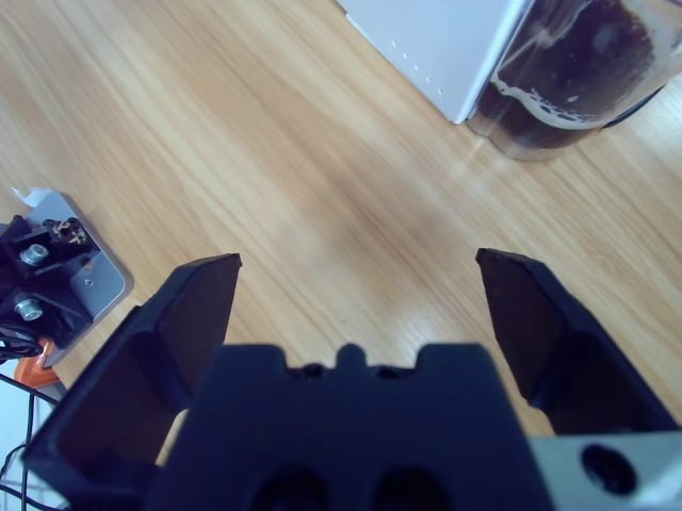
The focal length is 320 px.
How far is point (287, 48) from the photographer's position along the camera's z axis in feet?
0.82

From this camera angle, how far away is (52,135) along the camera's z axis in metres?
0.27

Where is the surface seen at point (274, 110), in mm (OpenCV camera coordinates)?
(-60, -128, 251)

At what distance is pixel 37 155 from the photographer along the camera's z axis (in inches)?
10.63

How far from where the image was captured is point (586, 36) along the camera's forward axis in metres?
0.12

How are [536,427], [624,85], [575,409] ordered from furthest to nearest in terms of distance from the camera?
[536,427] → [624,85] → [575,409]

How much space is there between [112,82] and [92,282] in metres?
0.17

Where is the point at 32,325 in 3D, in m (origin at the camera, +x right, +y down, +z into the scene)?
(-0.239, 0.041, 0.232)

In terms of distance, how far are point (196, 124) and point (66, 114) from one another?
12.4 centimetres

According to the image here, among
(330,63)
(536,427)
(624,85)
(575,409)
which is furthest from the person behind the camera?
(330,63)

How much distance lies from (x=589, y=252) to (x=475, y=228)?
0.269 ft

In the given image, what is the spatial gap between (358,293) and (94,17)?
13.34 inches

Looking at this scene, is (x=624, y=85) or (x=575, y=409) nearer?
(x=575, y=409)

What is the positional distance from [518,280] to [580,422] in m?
0.04

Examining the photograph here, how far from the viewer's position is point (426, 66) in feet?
0.69

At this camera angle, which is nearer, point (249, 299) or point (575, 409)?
point (575, 409)

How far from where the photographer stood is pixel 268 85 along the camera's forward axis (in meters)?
0.25

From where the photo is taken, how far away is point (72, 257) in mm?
238

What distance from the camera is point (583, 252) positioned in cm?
22.7

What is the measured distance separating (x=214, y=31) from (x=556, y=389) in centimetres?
33.2

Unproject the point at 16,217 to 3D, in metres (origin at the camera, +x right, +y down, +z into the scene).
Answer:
(-0.276, -0.044, 0.253)

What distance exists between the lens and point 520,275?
9.3 centimetres

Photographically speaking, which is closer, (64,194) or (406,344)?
(406,344)
